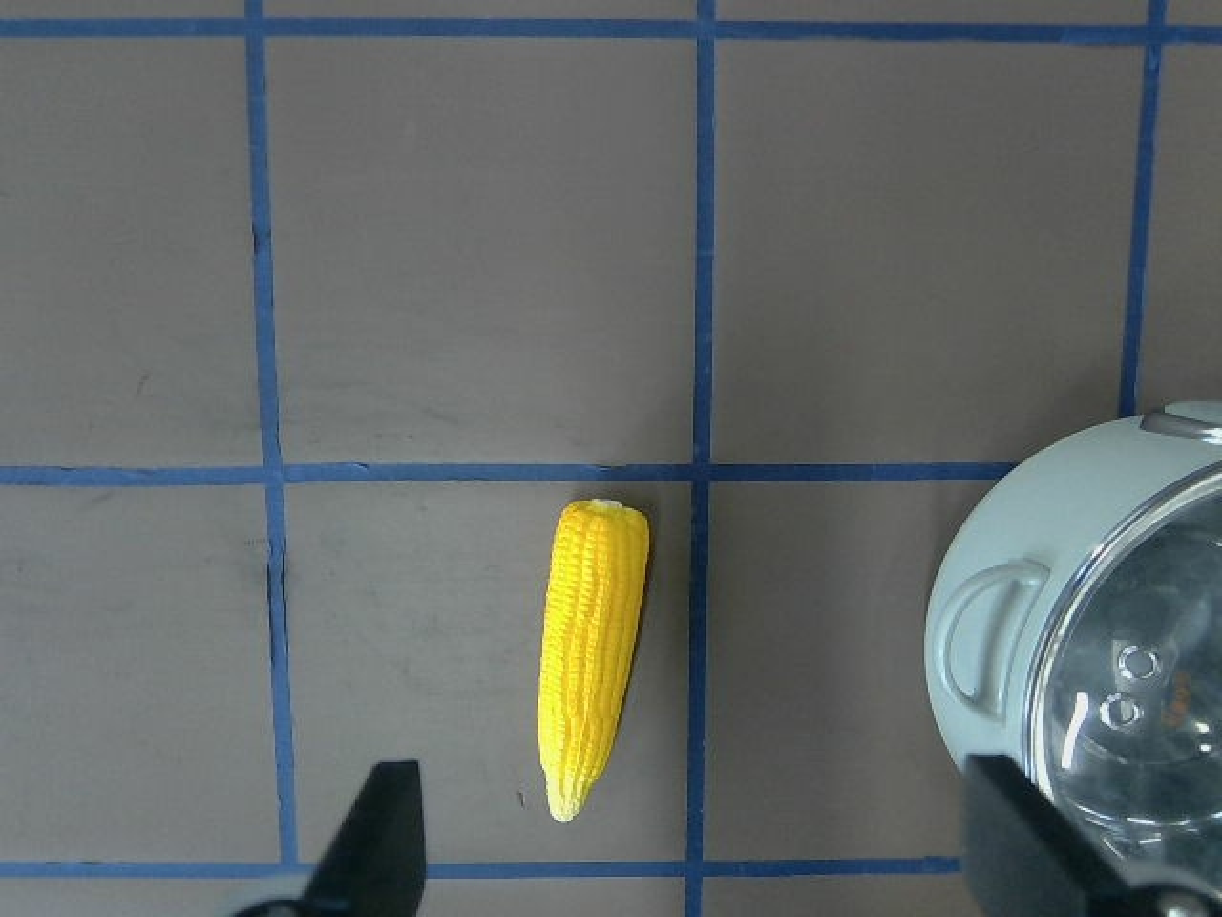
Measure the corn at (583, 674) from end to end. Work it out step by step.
Actual size ~ 17.4 cm
Edges: (565, 819), (606, 501)
Size in the image = sqrt((606 - 565)**2 + (819 - 501)**2) = 321 px
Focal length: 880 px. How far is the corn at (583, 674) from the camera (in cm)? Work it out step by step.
Depth = focal length * actual size / size in the image = 880 * 17.4 / 321 = 47.7 cm
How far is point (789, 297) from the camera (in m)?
0.491
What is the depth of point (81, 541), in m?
0.503
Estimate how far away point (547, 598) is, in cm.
48.3
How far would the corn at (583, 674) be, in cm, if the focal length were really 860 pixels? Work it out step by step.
Depth = focal length * actual size / size in the image = 860 * 17.4 / 321 = 46.6 cm
